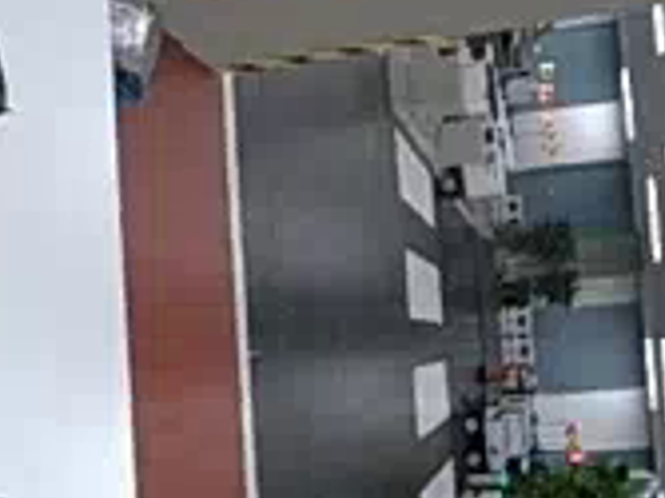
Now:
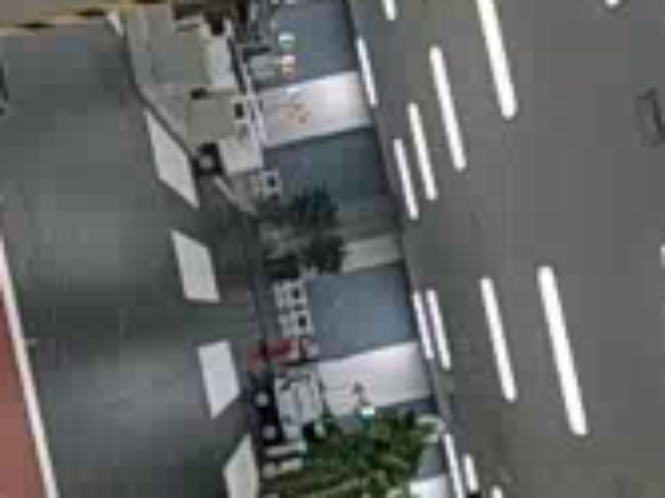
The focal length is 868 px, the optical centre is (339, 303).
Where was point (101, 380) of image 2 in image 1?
[313, 389]
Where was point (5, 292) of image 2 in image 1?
[238, 298]
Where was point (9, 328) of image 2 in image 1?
[236, 332]
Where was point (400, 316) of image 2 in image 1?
[627, 360]
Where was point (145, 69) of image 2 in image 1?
[401, 88]
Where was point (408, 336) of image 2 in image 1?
[633, 382]
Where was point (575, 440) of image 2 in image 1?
out of view
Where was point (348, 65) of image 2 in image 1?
[608, 96]
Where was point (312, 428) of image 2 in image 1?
[518, 463]
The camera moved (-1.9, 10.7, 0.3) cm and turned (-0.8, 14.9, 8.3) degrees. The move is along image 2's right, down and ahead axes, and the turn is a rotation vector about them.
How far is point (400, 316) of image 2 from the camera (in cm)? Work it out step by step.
Match in image 1: (627, 360)
Lens distortion: small
With the camera's turn undone = (627, 360) rotated by (0.8, -14.9, -8.3) degrees = (396, 321)
Parallax in y = 321 - 316 = 5 px, too small to triangulate
Depth by eye ≈ 1121.2 cm
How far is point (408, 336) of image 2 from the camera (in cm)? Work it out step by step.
Match in image 1: (633, 382)
Lens distortion: small
With the camera's turn undone = (633, 382) rotated by (0.8, -14.9, -8.3) degrees = (404, 341)
Parallax in y = 341 - 336 = 5 px, too small to triangulate
Depth by eye ≈ 1120.7 cm
